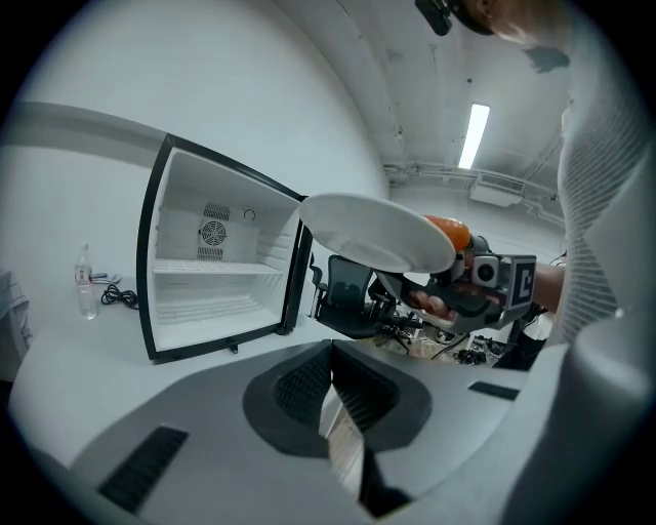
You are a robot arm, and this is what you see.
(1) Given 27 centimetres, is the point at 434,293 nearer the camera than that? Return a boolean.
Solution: True
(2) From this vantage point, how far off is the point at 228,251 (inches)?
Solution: 19.8 inches, roughly.
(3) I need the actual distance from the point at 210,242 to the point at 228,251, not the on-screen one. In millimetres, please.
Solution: Looks like 73 millimetres.
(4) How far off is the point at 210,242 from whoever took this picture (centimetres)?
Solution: Approximately 44.1 centimetres.
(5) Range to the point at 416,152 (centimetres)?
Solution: 209.9 centimetres.
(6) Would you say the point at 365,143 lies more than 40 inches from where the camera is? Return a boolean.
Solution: True
